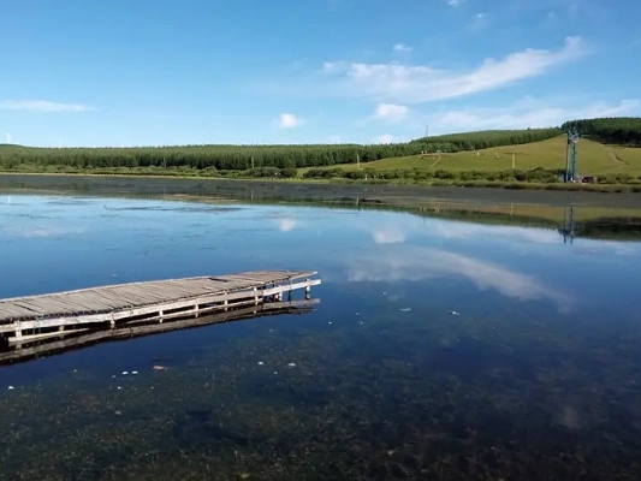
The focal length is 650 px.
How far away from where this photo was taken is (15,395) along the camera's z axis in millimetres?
13347

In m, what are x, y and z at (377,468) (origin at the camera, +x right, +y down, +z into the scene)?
(0.92, 3.71, 10.67)

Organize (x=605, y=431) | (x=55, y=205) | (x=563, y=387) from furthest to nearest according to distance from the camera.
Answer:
(x=55, y=205) > (x=563, y=387) > (x=605, y=431)

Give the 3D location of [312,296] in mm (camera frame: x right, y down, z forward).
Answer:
(-308, 2038, 23810)

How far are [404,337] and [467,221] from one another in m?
37.2

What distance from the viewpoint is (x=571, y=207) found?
7265 centimetres

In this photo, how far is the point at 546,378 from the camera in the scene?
15.4 metres

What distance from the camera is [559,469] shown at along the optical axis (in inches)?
430

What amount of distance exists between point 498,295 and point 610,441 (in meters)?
13.0

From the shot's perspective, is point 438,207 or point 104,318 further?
point 438,207

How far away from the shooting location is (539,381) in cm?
1517

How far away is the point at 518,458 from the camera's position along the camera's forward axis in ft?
36.8

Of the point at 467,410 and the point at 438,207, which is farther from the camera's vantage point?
the point at 438,207

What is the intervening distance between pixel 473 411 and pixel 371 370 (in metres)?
2.98

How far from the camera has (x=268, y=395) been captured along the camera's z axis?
1371cm

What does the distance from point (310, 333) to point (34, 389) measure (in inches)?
301

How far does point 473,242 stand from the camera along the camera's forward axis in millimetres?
40178

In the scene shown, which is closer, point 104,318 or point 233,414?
point 233,414

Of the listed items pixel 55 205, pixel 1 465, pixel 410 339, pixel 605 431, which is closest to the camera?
pixel 1 465

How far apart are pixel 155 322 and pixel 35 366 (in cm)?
460

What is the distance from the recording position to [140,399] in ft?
43.5

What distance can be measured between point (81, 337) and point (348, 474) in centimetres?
1010

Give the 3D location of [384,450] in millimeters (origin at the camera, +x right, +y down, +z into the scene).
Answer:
(1103, 3634, 11334)
